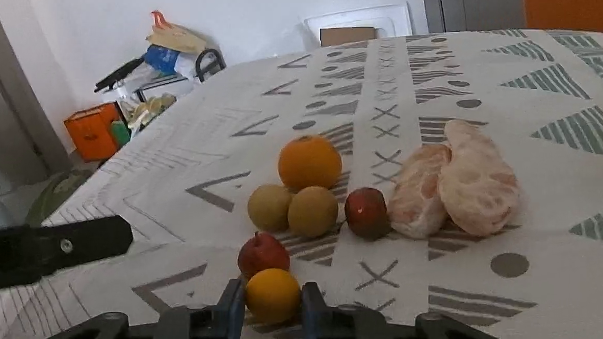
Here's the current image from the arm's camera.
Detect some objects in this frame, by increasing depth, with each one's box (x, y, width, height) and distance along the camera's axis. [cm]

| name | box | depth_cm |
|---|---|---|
| peeled pomelo segment | [439, 120, 81, 116] | 15.9 |
| peeled pomelo segment | [387, 145, 64, 94] | 17.9 |
| blue plastic bag | [143, 45, 37, 30] | 169.7 |
| orange box | [64, 103, 57, 59] | 225.9 |

